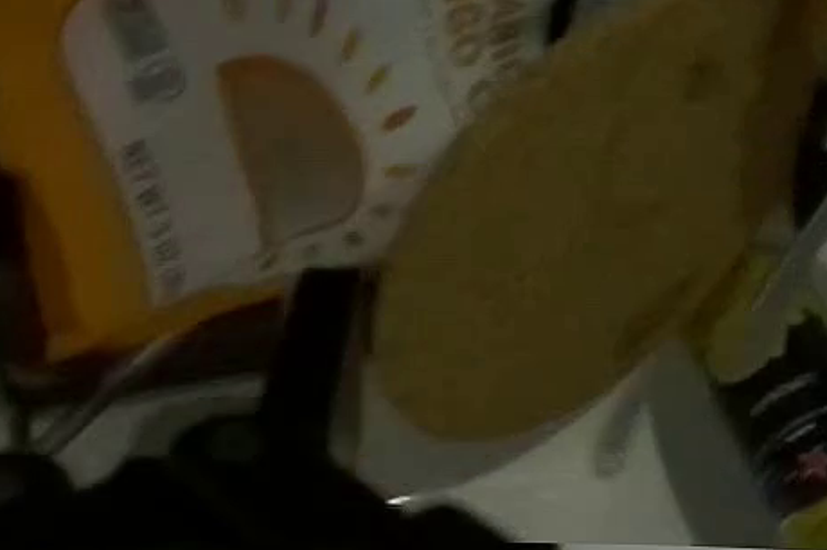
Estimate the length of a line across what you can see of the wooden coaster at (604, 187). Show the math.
Physical size ≈ 17.0 cm
Opposite edges: (401, 408), (782, 8)
Size in pixels = √((782 - 401)² + (408 - 8)²) = 552 px
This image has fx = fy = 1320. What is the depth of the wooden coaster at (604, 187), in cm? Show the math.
Depth = focal length · physical size / size in pixels = 1320 · 17.0 / 552 = 40.7 cm
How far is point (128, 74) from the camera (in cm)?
29.0
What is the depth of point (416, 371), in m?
0.398
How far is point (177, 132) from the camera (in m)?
0.296
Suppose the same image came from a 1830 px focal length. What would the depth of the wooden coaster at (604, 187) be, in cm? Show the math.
Depth = focal length · physical size / size in pixels = 1830 · 17.0 / 552 = 56.4 cm
